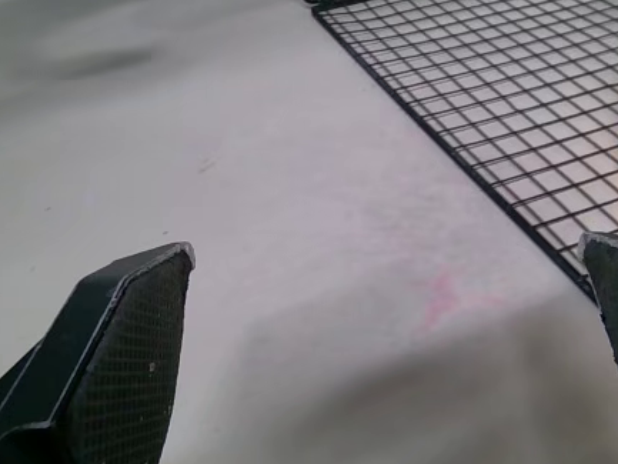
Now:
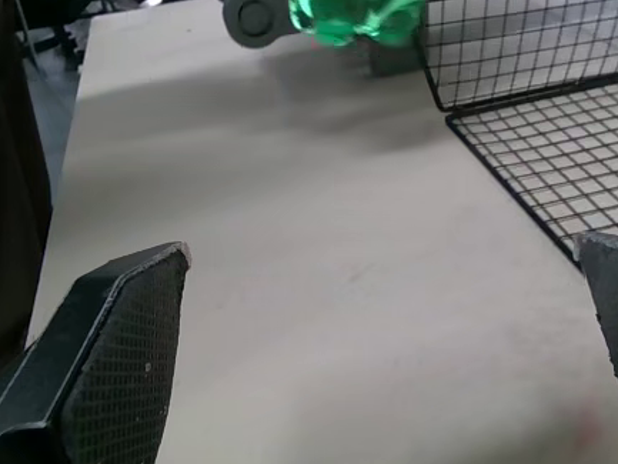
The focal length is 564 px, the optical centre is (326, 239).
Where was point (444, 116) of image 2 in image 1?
[310, 7]
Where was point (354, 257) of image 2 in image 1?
[208, 155]
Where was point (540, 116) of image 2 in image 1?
[410, 6]
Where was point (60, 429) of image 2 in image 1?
on the gripper
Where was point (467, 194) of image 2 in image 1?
[332, 86]
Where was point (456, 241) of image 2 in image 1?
[319, 134]
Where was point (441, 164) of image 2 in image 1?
[306, 56]
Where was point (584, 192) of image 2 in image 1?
[452, 79]
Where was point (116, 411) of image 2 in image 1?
on the gripper
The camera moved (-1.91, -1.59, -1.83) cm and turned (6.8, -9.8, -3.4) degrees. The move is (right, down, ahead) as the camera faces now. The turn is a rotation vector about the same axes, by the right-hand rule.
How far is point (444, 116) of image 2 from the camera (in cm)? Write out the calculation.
Same point in image 1: (310, 7)
Lens distortion: small
With the camera's turn undone = (310, 7) rotated by (-6.8, 9.8, 3.4) degrees = (417, 82)
Disparity in y = 82 − 116 = -34 px
Pixels from centre = 82 − 239 = -157 px
Depth = (focal length × move down − pixels from centre × move ahead) ÷ disparity = (564 × (-1.59) − (-157) × (-1.83)) ÷ (-34) = (-896.76 − 287.31) ÷ (-34) = -1184.07 ÷ (-34) = 34.8 cm
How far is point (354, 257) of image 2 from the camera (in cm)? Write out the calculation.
Same point in image 1: (208, 155)
Lens distortion: small
With the camera's turn undone = (208, 155) rotated by (-6.8, 9.8, 3.4) degrees = (310, 220)
Disparity in x = 310 − 354 = -44 px
Pixels from centre = 310 − 326 = -16 px
Depth = (focal length × move right − pixels from centre × move ahead) ÷ disparity = (564 × (-1.91) − (-16) × (-1.83)) ÷ (-44) = (-1077.24 − 29.28) ÷ (-44) = -1106.52 ÷ (-44) = 25.1 cm
